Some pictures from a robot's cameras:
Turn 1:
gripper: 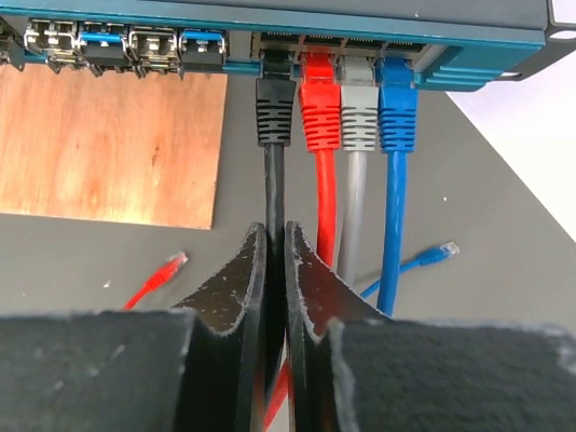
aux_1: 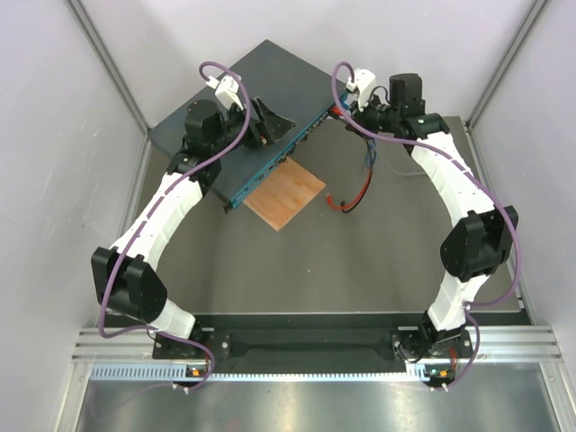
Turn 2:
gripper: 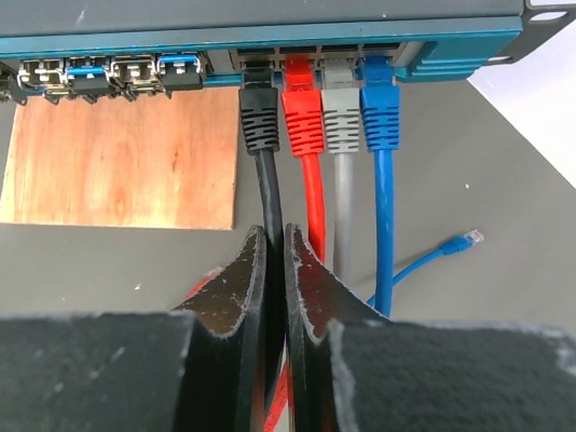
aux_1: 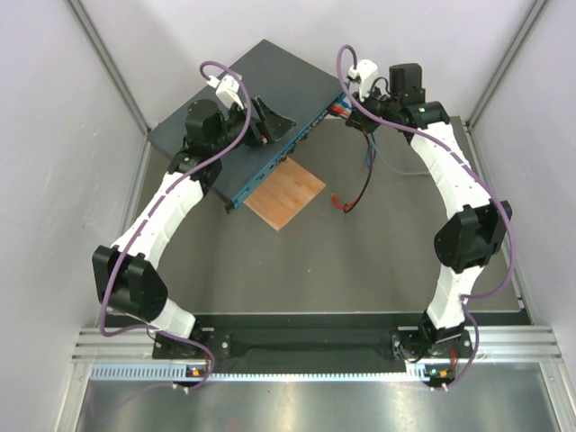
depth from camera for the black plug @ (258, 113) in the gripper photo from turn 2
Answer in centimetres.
14.5 cm

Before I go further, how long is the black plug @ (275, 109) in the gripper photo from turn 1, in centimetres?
2.2 cm

